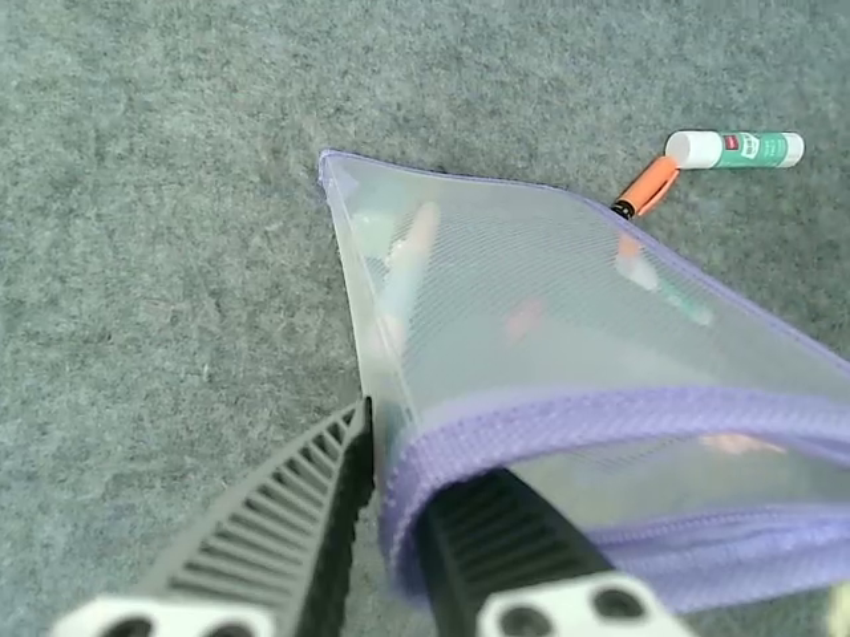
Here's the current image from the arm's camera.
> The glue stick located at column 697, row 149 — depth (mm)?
321 millimeters
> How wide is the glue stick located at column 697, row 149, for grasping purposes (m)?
0.019 meters
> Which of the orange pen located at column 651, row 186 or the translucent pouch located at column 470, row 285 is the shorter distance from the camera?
the translucent pouch
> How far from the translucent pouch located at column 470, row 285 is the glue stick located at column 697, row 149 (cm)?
21.1 centimeters
